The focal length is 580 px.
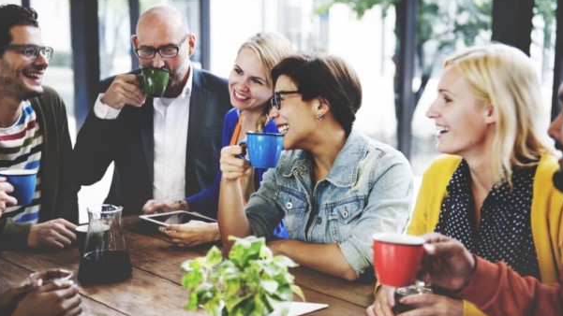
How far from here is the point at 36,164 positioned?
252 centimetres

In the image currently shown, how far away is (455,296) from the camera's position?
149 cm

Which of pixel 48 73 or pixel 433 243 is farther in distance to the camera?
pixel 48 73

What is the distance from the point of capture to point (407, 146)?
4.11m

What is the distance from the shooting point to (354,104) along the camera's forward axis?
6.42 feet

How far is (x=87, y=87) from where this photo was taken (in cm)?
520

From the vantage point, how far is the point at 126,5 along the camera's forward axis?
17.0 feet

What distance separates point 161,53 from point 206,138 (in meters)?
0.44

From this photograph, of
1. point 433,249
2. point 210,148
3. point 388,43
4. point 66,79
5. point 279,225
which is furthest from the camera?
point 66,79

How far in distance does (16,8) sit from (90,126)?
58cm

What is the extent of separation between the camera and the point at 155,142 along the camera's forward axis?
9.07 feet

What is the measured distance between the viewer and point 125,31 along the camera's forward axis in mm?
5236

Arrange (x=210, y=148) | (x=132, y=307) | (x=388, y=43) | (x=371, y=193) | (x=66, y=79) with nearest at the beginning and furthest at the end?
(x=132, y=307), (x=371, y=193), (x=210, y=148), (x=388, y=43), (x=66, y=79)

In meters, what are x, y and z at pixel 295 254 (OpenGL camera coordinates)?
(0.04, -0.28, -1.70)

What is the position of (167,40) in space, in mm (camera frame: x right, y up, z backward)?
(-520, 535, -2646)

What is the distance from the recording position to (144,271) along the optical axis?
5.46 feet

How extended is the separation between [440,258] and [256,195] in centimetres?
95

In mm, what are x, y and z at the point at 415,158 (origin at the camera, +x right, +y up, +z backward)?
(974, -3, -4228)

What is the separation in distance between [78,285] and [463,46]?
3.11 metres

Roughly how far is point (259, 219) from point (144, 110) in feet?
3.46

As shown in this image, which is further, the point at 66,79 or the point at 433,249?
the point at 66,79

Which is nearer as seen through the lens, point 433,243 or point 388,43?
point 433,243

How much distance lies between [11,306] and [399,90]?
3206 mm
